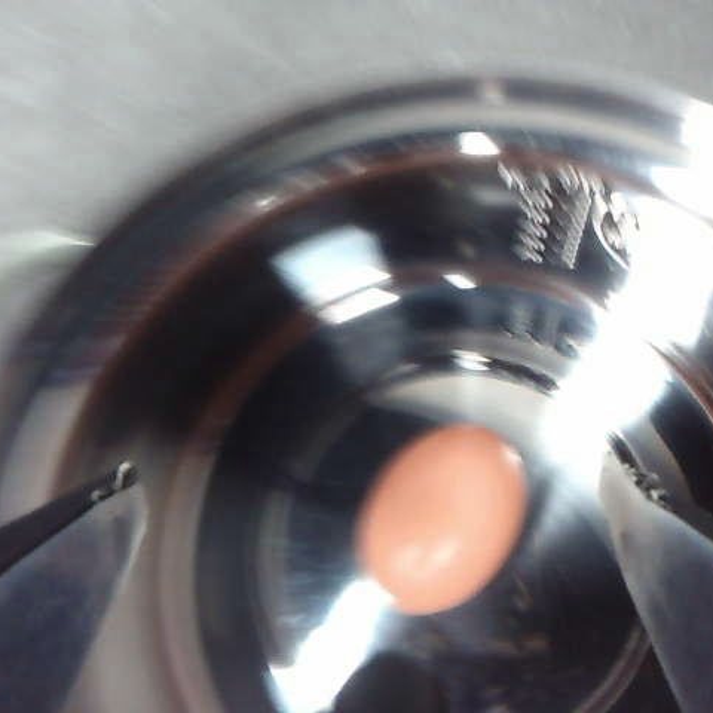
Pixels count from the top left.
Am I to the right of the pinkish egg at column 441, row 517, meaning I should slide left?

Nope.

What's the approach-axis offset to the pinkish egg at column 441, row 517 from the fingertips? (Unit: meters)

Close to 0.042 meters.

